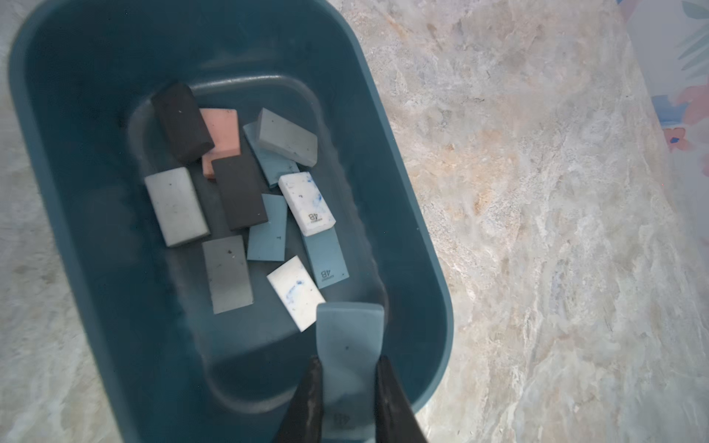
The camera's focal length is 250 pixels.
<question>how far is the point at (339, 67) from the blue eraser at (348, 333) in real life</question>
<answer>Around 16.2 centimeters</answer>
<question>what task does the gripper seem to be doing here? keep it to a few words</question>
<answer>moving small blocks into or out of a bin</answer>
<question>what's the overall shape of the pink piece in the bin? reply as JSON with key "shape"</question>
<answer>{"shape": "rectangular block"}</answer>
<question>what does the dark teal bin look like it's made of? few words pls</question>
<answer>smooth plastic</answer>
